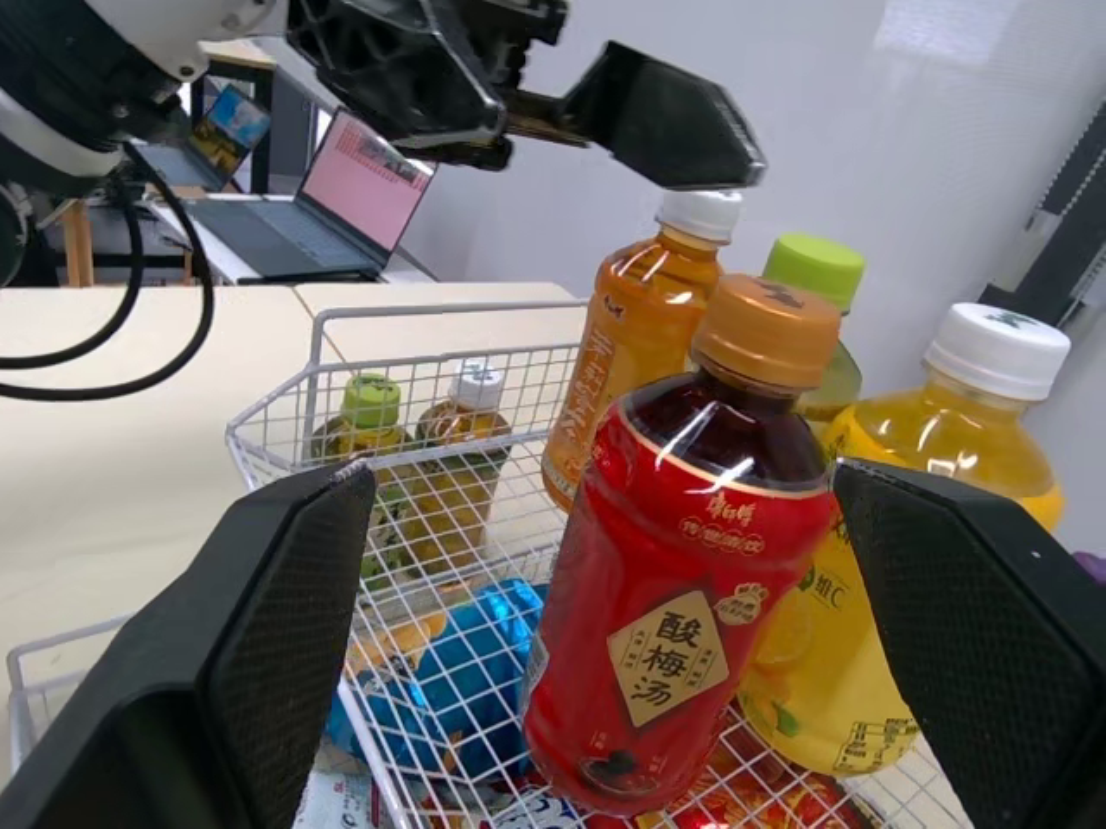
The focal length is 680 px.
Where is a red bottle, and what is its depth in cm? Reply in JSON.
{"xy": [704, 501], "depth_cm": 14.3}
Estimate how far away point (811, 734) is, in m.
0.211
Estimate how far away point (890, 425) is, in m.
0.187
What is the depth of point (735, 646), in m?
0.160
